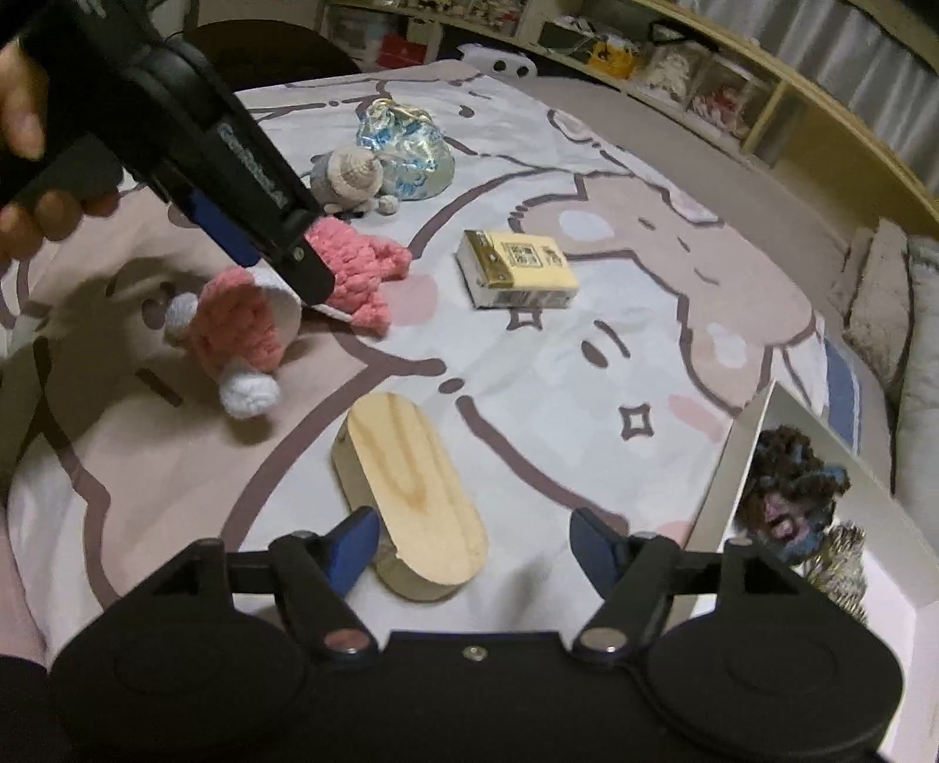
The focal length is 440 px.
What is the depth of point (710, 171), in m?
0.68
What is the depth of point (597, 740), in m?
0.04
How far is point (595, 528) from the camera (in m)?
0.12
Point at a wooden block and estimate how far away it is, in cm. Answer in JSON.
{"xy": [392, 465], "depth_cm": 15.9}
